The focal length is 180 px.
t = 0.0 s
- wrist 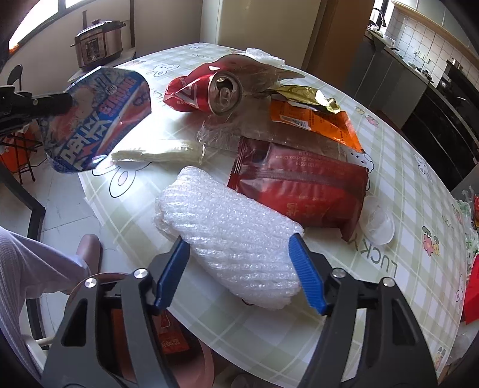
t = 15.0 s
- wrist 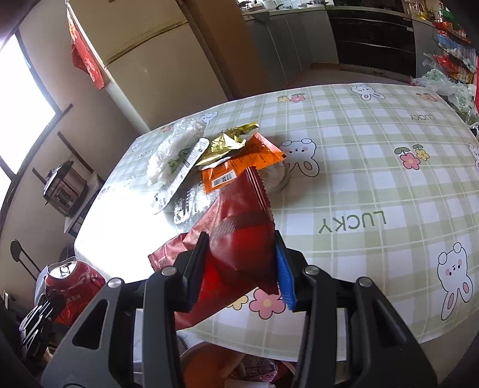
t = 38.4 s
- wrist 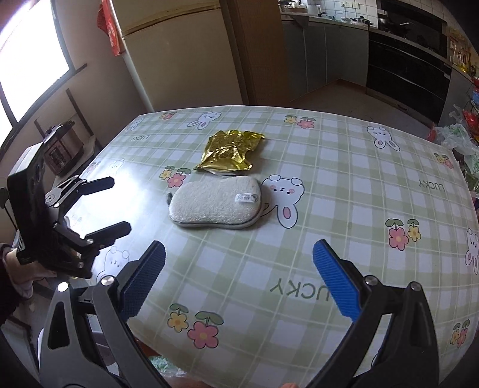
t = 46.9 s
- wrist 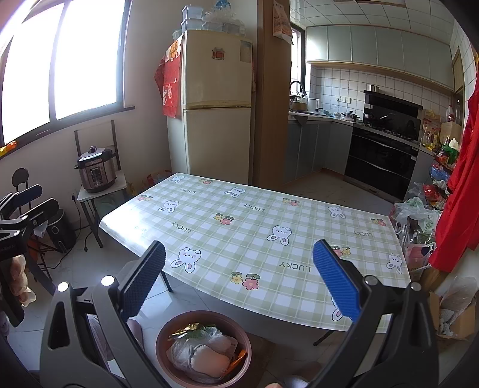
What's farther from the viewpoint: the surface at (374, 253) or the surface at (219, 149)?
The surface at (219, 149)
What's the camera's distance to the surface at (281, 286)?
16.8 inches
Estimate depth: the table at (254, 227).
25.5 inches
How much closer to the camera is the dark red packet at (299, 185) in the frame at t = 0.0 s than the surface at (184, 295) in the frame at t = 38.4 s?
2.0 inches
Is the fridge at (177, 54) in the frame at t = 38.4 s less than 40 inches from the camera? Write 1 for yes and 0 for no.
1
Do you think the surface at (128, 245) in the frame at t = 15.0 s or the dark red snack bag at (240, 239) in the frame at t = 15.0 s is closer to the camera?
The dark red snack bag at (240, 239) in the frame at t = 15.0 s
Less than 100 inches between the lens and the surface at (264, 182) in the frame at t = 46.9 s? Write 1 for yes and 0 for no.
1
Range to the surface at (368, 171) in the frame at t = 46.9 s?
73.7 inches
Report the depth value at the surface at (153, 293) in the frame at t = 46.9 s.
32.7 inches
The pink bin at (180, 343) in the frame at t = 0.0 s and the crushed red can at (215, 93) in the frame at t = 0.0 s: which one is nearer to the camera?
The crushed red can
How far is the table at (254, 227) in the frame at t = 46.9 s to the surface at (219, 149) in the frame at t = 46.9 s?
26.1 inches
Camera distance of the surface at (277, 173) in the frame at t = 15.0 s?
10.0 inches
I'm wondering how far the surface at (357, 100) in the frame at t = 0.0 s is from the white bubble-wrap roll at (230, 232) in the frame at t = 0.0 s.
68.7 inches
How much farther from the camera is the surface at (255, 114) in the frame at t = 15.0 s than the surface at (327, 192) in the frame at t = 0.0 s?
10.9 inches
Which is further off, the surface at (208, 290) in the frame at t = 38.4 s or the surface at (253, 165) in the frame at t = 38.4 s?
The surface at (253, 165) in the frame at t = 38.4 s
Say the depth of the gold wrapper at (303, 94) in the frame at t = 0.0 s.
8.4 inches
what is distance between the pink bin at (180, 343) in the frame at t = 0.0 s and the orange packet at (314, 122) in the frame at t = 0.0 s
18.3 inches
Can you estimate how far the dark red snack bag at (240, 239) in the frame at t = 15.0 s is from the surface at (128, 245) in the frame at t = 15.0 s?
12.9 inches
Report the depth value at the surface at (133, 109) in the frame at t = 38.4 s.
43.8 inches
